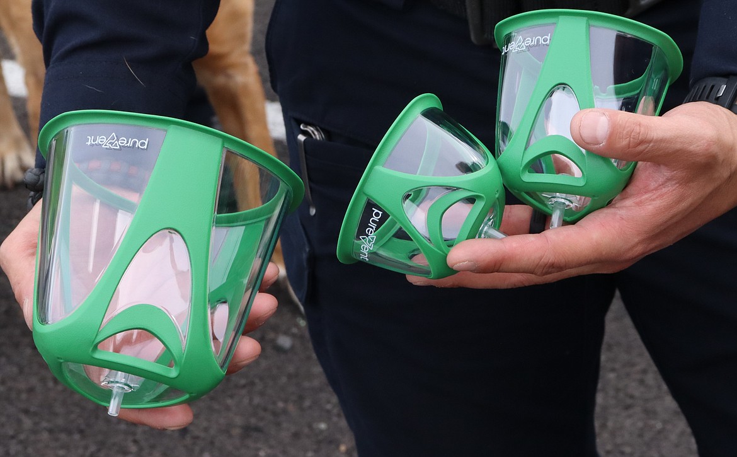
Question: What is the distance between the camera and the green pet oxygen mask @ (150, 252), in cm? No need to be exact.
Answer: Approximately 60 centimeters

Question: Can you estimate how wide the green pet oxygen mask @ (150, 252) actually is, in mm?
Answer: Approximately 145 millimeters

